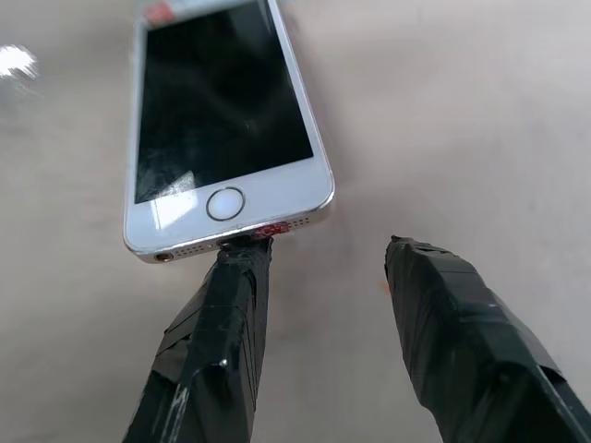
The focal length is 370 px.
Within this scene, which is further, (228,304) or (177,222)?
(177,222)

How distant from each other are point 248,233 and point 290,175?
20mm

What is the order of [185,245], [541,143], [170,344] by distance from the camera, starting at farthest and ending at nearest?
[541,143] → [185,245] → [170,344]

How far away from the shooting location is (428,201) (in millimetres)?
121

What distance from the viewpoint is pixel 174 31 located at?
0.139 metres

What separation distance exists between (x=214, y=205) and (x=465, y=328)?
6.9 centimetres

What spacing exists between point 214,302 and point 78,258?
0.243 feet

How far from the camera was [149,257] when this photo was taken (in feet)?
0.329

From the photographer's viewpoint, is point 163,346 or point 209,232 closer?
point 163,346

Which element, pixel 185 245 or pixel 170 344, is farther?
pixel 185 245

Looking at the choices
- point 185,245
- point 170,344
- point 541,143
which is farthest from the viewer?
point 541,143

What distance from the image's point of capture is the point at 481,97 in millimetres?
139

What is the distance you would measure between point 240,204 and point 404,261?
0.046 metres

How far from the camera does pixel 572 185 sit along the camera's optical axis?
4.85 inches

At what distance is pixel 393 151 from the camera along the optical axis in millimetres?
129

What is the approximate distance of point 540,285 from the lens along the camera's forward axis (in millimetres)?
111

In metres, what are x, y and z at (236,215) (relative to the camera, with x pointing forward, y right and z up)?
(0.100, -0.015, 0.001)

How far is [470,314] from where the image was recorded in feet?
0.202

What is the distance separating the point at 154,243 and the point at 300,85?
0.068 meters

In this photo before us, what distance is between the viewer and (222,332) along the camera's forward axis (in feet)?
0.199

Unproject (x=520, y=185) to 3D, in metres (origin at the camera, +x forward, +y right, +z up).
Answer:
(0.124, 0.079, 0.012)

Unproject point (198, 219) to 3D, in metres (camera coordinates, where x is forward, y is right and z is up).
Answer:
(0.101, -0.026, 0.000)
